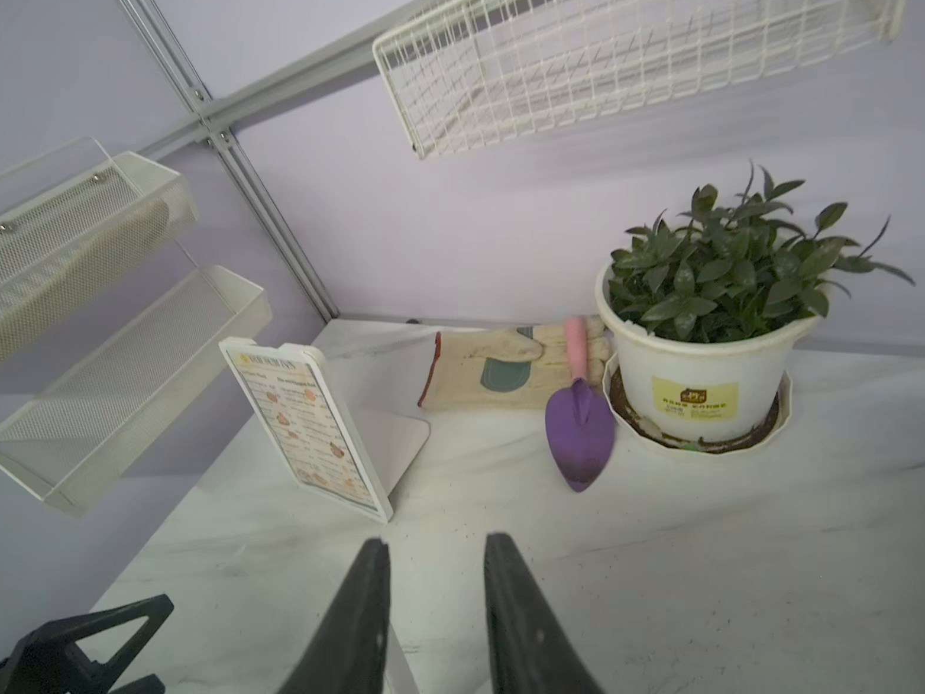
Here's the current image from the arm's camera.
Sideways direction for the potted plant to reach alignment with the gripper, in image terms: left.
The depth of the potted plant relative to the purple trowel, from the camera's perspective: closer.
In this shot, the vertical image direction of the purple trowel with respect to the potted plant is down.
